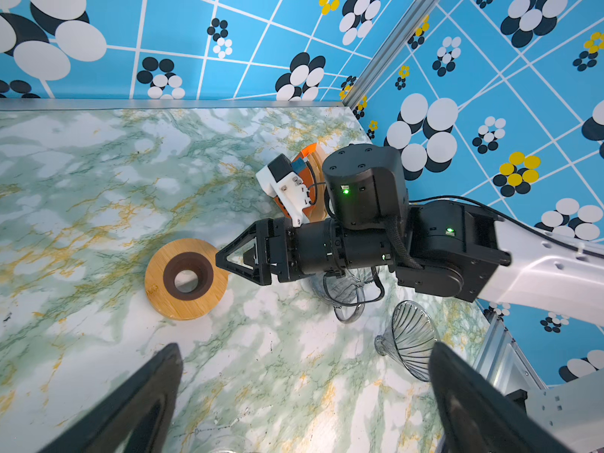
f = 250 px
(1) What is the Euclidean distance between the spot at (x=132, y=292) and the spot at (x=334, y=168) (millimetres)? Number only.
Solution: 286
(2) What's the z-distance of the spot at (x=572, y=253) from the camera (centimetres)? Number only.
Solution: 20.3
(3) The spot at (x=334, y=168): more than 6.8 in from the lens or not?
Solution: yes
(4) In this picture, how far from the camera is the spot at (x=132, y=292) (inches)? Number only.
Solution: 12.7
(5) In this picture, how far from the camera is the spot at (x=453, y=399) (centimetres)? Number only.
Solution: 8.3
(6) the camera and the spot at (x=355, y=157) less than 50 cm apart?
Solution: yes
